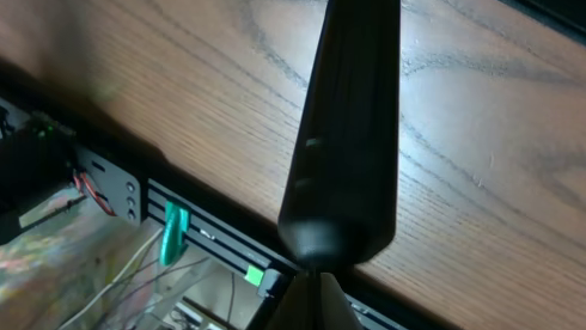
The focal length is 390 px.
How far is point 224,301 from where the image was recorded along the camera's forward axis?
7.439ft

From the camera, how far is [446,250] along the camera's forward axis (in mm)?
259

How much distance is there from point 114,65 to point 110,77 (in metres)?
0.014

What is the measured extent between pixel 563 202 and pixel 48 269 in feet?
5.683

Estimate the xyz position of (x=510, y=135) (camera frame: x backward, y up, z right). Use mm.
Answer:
(-199, 16, 115)

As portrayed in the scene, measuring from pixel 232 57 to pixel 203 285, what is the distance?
86.82 inches

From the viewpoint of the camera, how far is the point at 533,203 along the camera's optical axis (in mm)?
213

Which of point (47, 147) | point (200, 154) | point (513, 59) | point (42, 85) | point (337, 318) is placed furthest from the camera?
point (42, 85)

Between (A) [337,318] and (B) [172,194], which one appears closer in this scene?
(A) [337,318]

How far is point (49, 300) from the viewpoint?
1.594 metres

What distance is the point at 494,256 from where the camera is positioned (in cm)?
24.5

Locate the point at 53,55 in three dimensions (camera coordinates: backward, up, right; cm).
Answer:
(-33.6, 9.3, -20.2)

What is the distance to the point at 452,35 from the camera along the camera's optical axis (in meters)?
0.186

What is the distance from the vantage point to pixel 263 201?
316 mm

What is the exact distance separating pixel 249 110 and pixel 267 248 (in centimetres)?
11.5

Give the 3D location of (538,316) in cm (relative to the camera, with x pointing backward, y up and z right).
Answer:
(-25.4, -10.3, 16.7)

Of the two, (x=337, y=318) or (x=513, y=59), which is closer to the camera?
(x=337, y=318)

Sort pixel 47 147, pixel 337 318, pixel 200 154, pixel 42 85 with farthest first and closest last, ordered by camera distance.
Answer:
pixel 42 85, pixel 47 147, pixel 200 154, pixel 337 318

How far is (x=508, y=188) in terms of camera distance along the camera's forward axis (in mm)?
215

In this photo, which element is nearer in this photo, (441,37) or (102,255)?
(441,37)

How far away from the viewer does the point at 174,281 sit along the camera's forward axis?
2.250 metres

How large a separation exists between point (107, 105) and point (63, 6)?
0.267ft

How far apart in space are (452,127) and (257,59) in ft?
0.409
